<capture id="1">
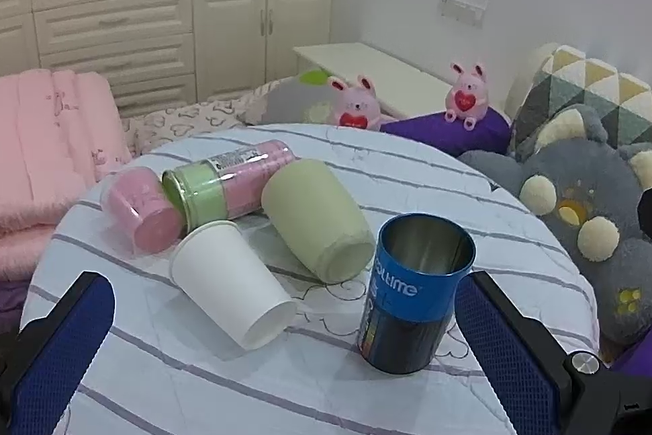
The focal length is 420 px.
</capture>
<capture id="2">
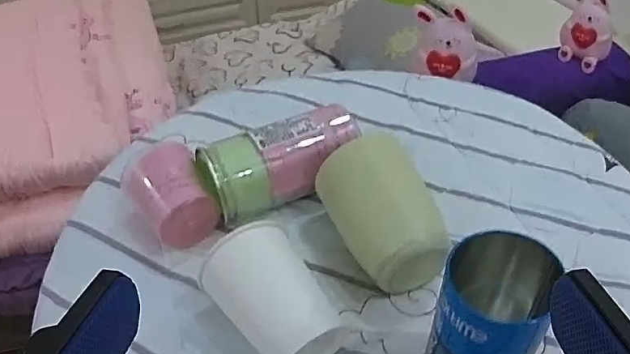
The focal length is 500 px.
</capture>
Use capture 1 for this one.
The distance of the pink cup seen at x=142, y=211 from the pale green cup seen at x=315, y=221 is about 15.6 centimeters.
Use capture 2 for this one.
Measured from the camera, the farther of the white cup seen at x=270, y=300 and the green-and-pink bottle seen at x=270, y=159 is the green-and-pink bottle.
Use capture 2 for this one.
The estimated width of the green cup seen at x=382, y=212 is 7.3 centimeters.
